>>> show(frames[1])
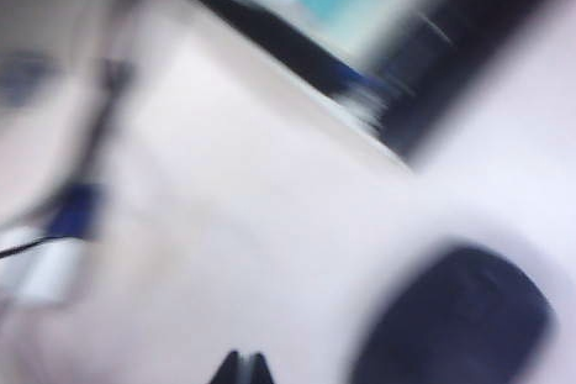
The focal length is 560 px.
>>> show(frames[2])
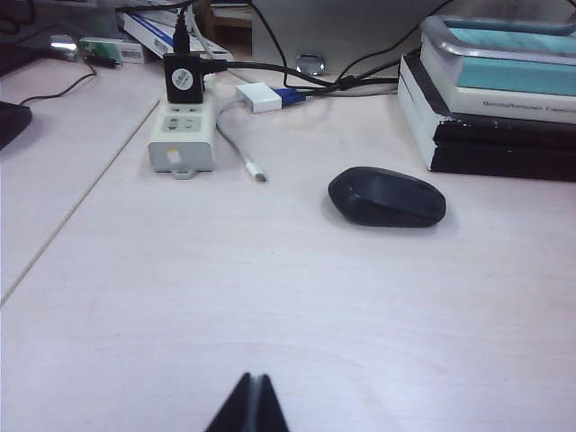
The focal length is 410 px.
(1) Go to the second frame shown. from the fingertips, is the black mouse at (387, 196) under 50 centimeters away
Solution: Yep
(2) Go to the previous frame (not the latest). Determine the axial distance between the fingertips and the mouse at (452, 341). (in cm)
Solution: 9.4
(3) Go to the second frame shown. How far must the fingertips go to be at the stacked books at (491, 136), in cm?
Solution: 38.3
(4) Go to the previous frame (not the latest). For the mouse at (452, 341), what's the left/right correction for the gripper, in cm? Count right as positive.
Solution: 6.9
